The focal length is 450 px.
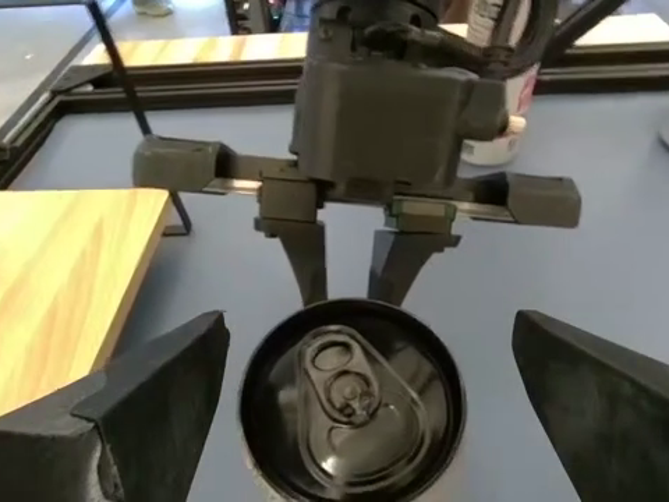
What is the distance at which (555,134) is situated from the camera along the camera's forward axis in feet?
1.45

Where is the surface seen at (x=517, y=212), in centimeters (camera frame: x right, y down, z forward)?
(7.5, -1.6, 18.5)

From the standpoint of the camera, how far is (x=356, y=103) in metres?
0.13

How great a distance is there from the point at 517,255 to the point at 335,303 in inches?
10.07

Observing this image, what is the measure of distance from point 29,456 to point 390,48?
0.17 meters

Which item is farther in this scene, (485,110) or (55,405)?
(485,110)

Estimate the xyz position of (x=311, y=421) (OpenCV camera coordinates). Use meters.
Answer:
(-0.005, 0.040, 0.105)

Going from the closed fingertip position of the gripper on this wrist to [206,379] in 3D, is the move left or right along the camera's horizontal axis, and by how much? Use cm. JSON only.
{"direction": "left", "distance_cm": 3.5}

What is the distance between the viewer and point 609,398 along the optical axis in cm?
7.5

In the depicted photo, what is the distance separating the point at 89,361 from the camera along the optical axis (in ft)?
0.78

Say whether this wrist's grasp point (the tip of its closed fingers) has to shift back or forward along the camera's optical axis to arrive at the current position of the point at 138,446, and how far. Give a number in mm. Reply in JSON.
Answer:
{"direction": "back", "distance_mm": 42}

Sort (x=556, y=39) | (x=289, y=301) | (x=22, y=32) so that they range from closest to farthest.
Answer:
(x=289, y=301)
(x=556, y=39)
(x=22, y=32)

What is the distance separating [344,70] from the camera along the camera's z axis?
12.3 centimetres

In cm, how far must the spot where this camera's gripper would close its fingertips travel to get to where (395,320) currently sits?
1.3

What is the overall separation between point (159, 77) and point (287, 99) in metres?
0.16

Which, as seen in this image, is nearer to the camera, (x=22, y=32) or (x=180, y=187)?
(x=180, y=187)

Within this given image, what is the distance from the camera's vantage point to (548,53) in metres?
0.47

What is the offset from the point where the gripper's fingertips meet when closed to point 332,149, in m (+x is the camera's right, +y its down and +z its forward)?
(-0.009, -0.050, 0.023)

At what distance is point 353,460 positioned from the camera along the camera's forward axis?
101 mm

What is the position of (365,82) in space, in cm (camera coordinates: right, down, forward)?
(0.9, -4.6, 12.4)

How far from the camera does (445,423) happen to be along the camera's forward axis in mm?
104

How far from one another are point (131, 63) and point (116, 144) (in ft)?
0.55

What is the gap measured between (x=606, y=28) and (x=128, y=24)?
118.41 inches

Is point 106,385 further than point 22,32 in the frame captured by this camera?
No

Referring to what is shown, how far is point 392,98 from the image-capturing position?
125 mm

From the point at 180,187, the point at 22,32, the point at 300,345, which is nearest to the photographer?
the point at 300,345

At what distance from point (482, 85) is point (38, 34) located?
355.7 centimetres
